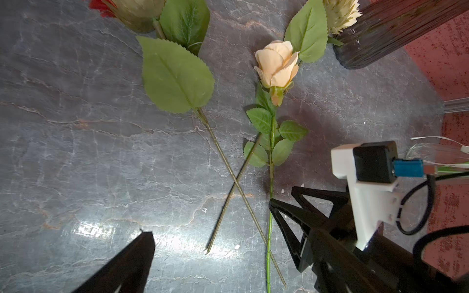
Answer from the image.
Turning the picture a quarter turn clockwise, is the leaf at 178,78 then below or above the rose at 277,69?
above
Two claims: the rose at 277,69 is to the left of the leaf, or the rose at 277,69 is to the right of the leaf, from the camera's view. Which direction appears in the false claim: right or left?
left
